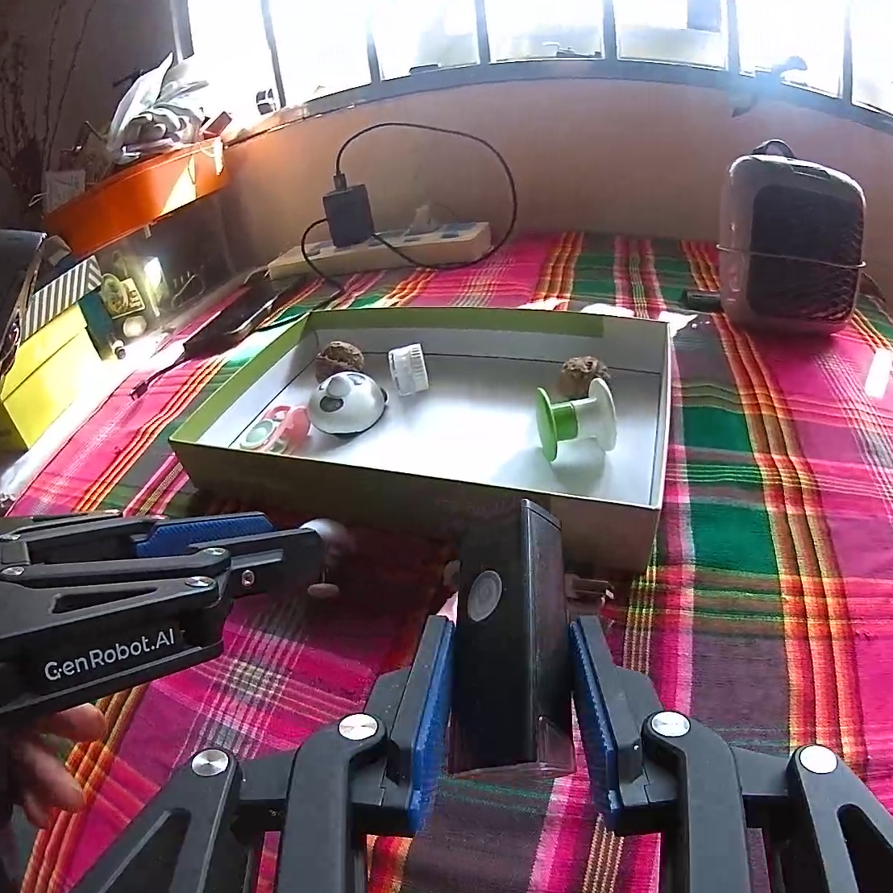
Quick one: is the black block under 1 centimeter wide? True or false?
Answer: False
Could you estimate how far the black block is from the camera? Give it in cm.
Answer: 10.3
